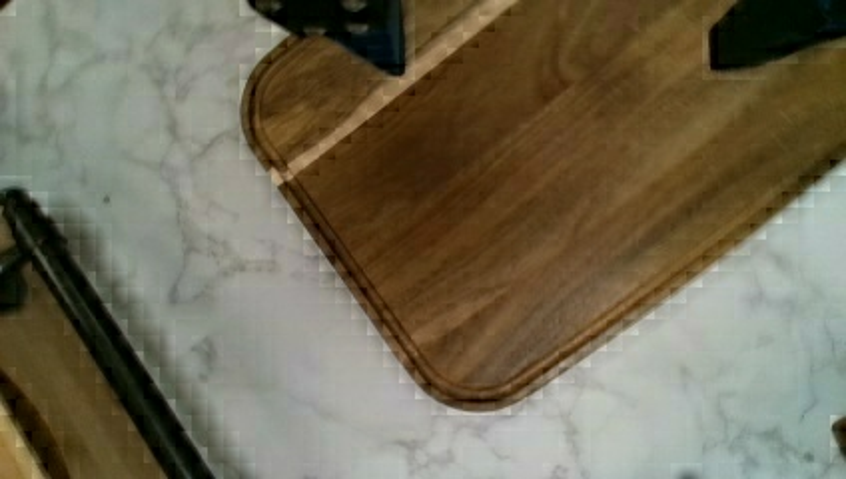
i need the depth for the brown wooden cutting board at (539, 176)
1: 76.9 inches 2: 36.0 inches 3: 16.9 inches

3

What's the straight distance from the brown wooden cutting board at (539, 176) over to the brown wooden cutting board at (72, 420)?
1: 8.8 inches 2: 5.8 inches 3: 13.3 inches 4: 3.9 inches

3

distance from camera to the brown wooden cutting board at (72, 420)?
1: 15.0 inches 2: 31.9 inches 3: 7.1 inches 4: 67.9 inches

1

